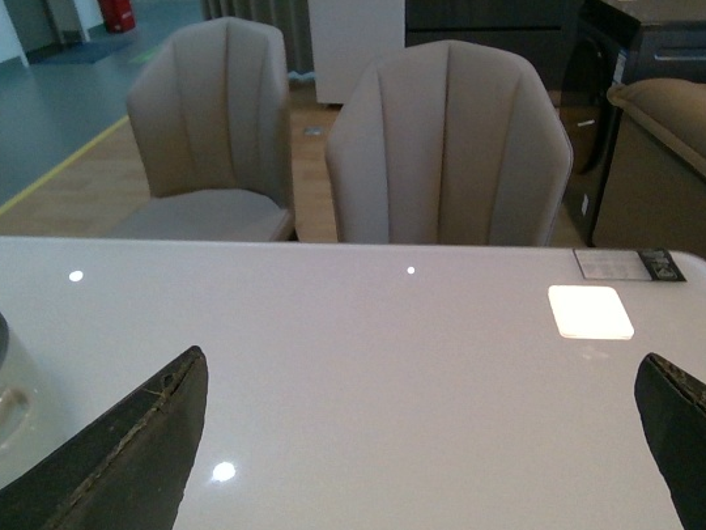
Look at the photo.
Find the distance between the surface at 38,491 and the camera.
67 mm
Estimate, in the real 3D scene, the distance from the surface at 9,429 to the surface at 38,491.
401 mm
depth of the surface at 636,92
1555 mm
Compute the depth of the surface at 284,424 in camera coordinates.
523 mm
distance from camera to the surface at 404,412?
532 mm
Roughly how much farther back than the surface at 9,429 is the surface at 662,292?
286 mm
